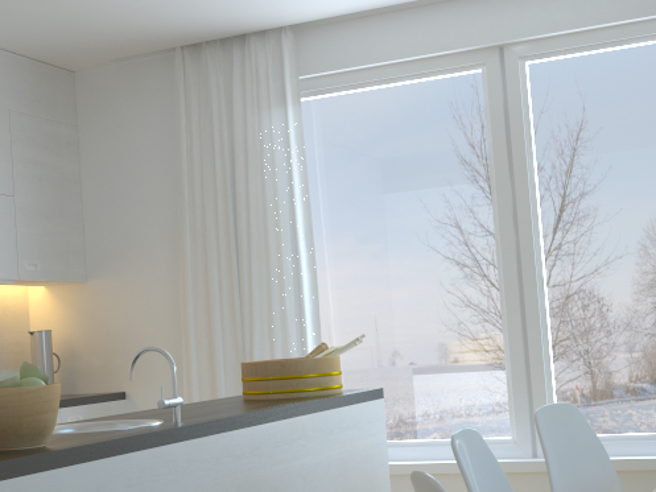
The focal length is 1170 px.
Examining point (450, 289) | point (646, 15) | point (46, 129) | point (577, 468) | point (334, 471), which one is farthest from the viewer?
point (46, 129)

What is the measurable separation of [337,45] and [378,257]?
3.49 ft

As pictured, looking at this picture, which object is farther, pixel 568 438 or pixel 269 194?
pixel 269 194

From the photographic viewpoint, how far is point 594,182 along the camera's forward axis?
17.6 feet

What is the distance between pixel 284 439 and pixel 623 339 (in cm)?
222

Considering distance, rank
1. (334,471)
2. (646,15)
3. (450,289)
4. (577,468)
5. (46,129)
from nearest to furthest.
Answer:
(577,468) < (334,471) < (646,15) < (450,289) < (46,129)

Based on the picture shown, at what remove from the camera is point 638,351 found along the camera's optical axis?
5260 millimetres

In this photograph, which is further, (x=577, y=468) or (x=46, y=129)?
(x=46, y=129)

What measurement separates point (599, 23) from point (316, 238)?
66.3 inches

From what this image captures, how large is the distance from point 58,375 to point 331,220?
1.76 metres

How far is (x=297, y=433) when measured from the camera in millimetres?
3719

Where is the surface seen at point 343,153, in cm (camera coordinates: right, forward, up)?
(8, 583, 46)

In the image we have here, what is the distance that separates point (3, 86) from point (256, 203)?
54.5 inches

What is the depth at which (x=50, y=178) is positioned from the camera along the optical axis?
603cm

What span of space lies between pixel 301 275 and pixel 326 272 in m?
0.18

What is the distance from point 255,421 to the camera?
3.44 m

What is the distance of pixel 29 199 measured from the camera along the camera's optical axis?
584 centimetres

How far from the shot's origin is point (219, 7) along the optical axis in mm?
5363

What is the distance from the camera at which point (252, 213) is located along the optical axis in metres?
5.79

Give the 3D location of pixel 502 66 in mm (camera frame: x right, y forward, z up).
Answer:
(817, 5572, 844)

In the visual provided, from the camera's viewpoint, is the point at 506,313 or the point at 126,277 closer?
the point at 506,313

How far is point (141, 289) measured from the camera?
20.1 ft

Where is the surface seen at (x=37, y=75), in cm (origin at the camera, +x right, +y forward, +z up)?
(-151, 602, 88)
